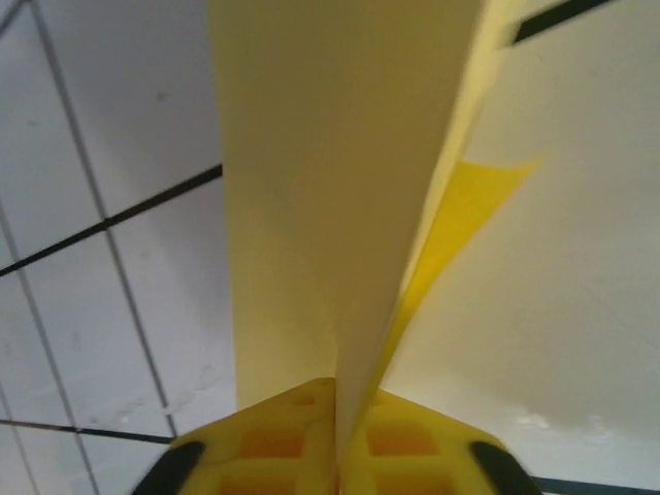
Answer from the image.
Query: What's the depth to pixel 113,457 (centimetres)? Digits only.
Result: 22
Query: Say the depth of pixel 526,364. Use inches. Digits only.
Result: 4
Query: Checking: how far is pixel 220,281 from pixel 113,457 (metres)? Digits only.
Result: 0.15
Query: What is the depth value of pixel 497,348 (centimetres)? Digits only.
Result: 10
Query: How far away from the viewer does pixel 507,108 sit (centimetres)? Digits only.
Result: 8
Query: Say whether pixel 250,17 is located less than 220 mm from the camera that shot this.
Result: Yes.
